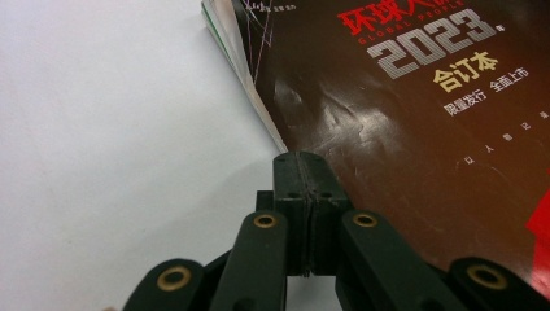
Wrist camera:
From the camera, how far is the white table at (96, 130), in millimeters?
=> About 123 millimeters
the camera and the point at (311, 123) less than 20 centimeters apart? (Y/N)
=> Y
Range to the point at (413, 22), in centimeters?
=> About 15.8 centimeters
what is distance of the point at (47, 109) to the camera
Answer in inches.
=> About 5.0 inches
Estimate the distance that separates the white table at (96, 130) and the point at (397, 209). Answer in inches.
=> About 5.0 inches
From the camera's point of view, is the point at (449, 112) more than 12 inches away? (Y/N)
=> N
